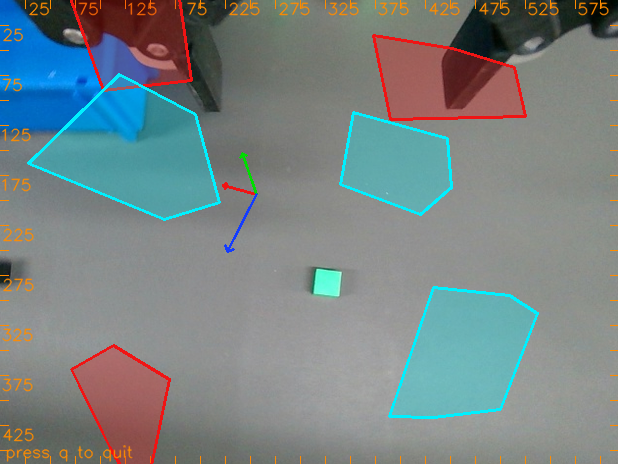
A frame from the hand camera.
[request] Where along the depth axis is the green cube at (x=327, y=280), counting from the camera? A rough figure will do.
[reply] 53 cm
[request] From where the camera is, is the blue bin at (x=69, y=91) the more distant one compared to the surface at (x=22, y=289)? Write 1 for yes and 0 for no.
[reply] 0
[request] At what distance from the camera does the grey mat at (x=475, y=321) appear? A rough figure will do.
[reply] 56 cm
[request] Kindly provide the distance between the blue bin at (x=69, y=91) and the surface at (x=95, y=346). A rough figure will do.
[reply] 34 cm
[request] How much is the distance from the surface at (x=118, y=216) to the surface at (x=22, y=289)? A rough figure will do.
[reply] 17 cm
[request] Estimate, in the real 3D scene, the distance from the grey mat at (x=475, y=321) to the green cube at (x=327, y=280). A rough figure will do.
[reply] 23 cm
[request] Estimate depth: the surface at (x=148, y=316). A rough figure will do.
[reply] 54 cm
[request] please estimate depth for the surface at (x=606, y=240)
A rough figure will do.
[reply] 60 cm
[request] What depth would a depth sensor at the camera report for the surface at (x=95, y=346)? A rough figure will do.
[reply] 53 cm
